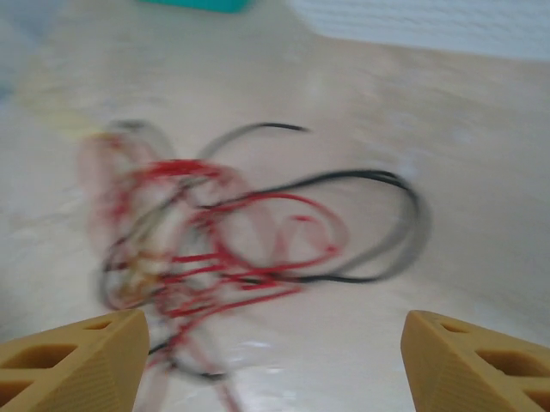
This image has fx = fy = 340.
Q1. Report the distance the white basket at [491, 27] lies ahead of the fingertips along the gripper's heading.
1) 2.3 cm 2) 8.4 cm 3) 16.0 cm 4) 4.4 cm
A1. 3) 16.0 cm

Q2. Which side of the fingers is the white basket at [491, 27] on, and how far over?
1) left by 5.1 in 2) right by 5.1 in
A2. 2) right by 5.1 in

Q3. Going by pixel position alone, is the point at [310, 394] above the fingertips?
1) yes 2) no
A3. 2) no

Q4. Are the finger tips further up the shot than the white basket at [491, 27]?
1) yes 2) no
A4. 2) no

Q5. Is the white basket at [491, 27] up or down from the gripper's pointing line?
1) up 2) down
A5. 1) up

